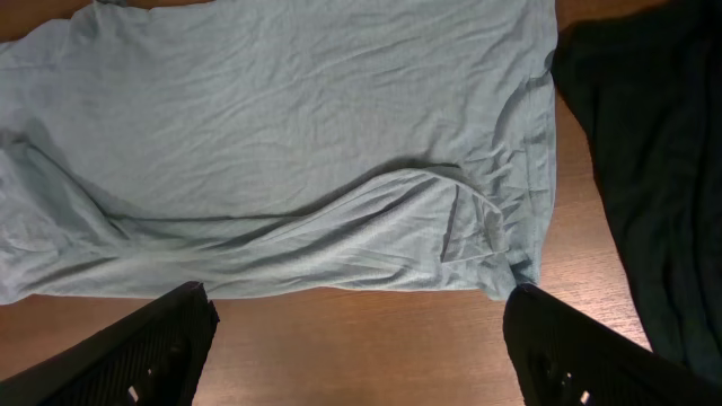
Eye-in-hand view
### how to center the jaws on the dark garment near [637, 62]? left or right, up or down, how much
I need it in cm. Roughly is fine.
right 25; up 5

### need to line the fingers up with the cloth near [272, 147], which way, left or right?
left

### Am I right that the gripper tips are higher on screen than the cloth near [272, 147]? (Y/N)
N

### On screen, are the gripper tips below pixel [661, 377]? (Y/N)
N

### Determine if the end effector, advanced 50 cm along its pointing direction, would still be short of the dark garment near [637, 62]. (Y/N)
N

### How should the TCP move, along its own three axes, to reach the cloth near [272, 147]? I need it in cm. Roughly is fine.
left 9; down 4; forward 31

